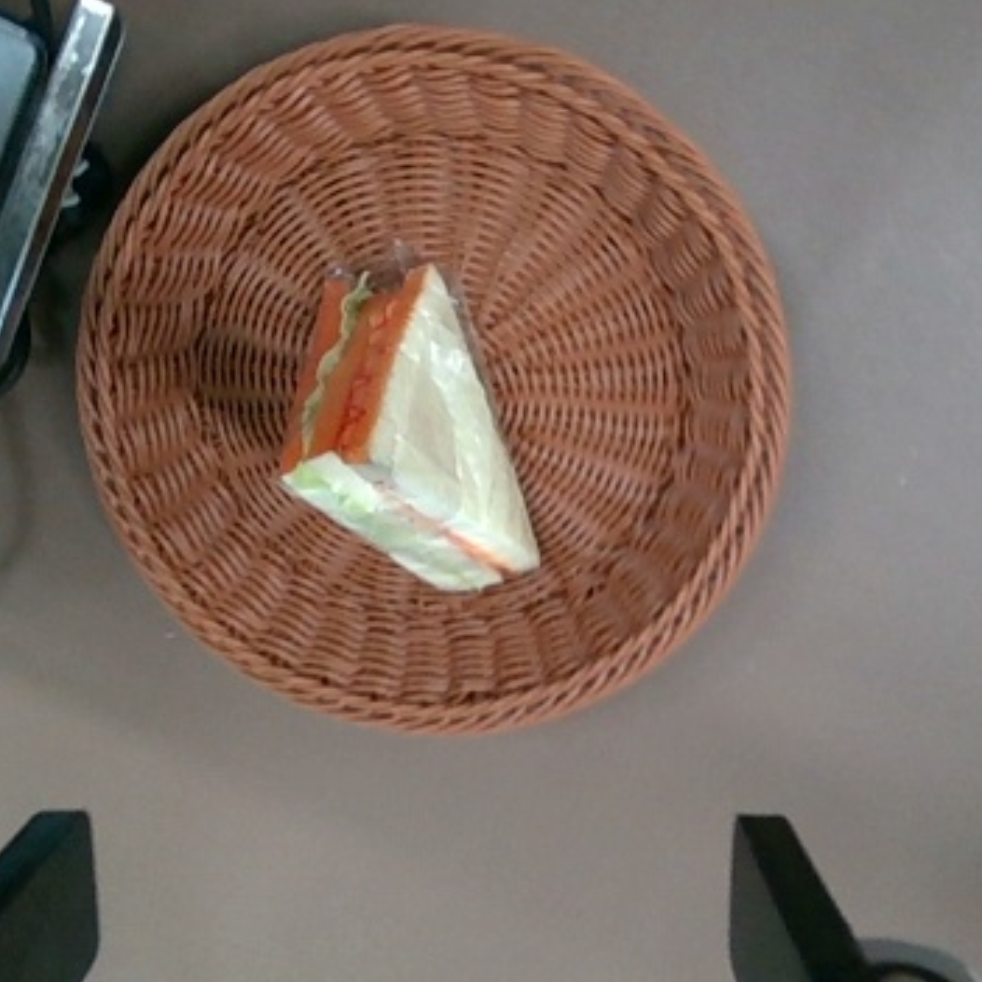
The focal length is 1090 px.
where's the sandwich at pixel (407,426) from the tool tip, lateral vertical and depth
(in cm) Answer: Left 2cm, up 3cm and forward 24cm.
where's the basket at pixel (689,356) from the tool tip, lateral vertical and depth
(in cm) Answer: Right 9cm, up 5cm and forward 32cm.
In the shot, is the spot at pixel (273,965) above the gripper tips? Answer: No.
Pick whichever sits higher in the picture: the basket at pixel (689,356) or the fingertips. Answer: The basket at pixel (689,356).
